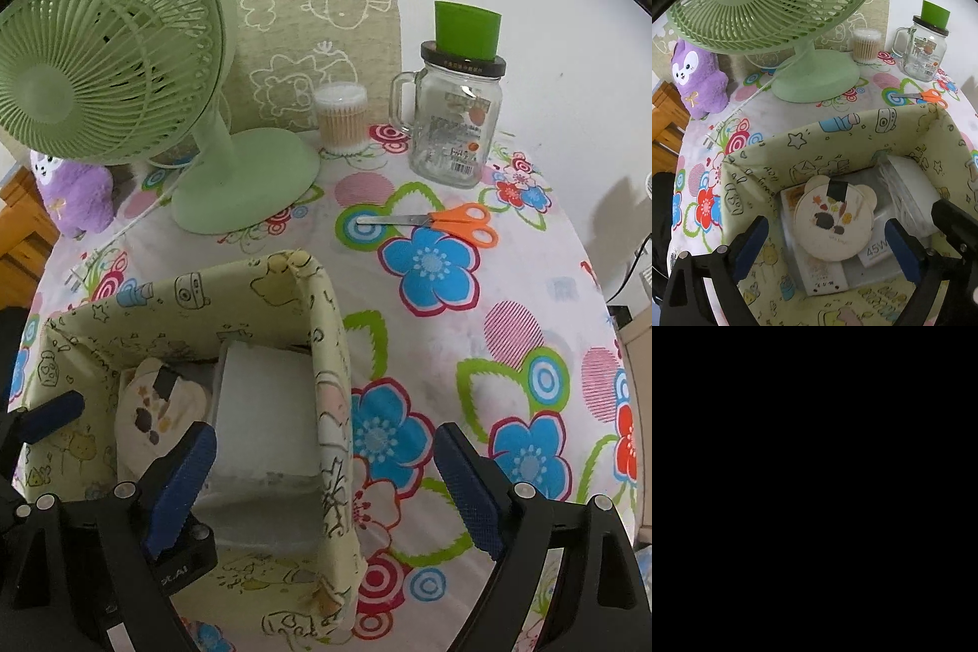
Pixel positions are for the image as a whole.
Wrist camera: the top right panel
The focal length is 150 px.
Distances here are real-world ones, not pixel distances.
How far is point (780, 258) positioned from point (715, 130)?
0.276 m

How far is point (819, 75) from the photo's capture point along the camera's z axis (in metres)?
0.246

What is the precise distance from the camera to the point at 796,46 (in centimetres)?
20.5

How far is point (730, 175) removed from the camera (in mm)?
108

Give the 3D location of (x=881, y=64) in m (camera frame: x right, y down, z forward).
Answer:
(0.144, -0.228, 0.274)

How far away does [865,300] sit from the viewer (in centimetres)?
8.8

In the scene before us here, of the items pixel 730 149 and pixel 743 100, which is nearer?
pixel 730 149

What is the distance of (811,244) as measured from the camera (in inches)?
5.01

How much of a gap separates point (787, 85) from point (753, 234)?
25.4 centimetres

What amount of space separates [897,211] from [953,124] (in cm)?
9.3

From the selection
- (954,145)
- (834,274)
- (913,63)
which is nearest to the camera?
(954,145)

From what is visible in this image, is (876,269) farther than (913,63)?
No

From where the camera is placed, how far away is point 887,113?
0.326ft

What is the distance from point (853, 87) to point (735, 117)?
0.763ft

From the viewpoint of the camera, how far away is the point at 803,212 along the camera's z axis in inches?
5.49

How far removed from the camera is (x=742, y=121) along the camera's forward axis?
26.1 centimetres

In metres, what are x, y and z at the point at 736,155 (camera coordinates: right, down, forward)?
(-0.061, -0.006, 0.109)
